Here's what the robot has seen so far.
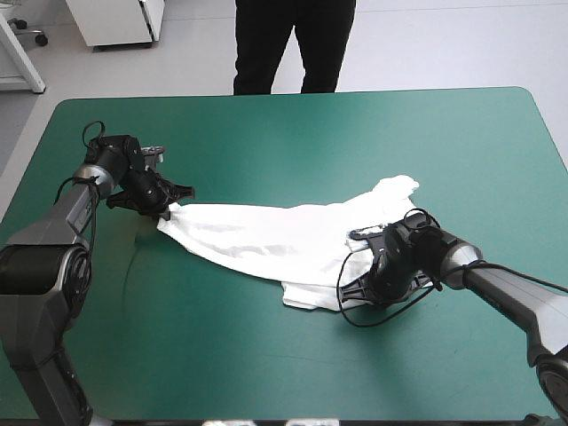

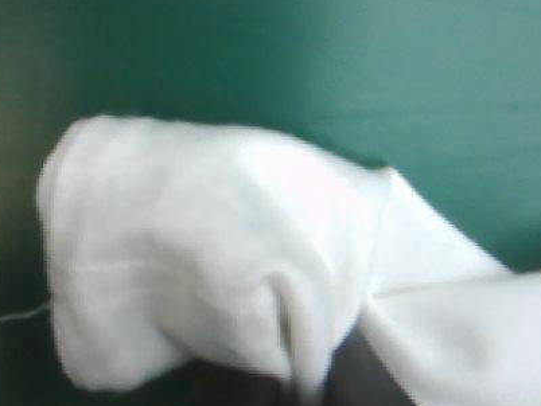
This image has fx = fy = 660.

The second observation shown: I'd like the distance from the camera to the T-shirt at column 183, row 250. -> approx. 10.3 cm
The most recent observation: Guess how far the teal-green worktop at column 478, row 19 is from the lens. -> approx. 10.6 cm
